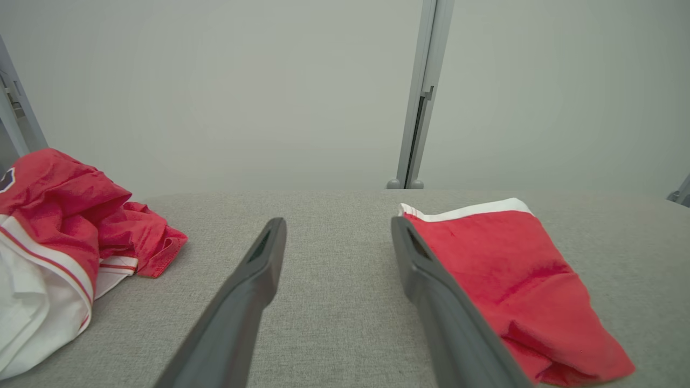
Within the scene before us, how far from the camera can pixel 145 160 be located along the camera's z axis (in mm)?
719

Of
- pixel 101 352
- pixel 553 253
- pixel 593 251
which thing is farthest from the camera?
pixel 593 251

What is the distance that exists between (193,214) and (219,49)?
0.444 m

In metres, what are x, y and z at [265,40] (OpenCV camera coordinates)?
(-0.183, -0.380, 0.600)

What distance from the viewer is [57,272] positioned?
0.193m

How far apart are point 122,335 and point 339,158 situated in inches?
24.65

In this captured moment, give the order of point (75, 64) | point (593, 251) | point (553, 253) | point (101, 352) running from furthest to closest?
point (75, 64), point (593, 251), point (553, 253), point (101, 352)

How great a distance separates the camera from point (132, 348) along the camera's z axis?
199 millimetres

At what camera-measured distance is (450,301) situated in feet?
0.224

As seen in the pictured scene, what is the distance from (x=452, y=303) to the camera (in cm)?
6.8

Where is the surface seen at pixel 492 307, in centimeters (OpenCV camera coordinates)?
(11.6, 8.0, 20.6)

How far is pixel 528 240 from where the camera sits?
24.0 cm

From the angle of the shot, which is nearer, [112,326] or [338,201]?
[112,326]

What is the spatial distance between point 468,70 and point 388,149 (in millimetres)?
277

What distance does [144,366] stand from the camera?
0.617 feet

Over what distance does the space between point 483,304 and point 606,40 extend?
0.860 metres

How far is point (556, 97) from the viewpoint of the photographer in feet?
2.294

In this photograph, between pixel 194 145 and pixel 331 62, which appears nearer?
pixel 331 62

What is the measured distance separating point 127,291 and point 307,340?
0.607 ft

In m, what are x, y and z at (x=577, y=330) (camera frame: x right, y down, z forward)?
(0.172, 0.093, 0.188)

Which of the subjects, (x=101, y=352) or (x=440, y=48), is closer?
(x=101, y=352)

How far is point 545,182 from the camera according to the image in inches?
32.97

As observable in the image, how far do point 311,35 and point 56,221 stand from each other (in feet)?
1.924
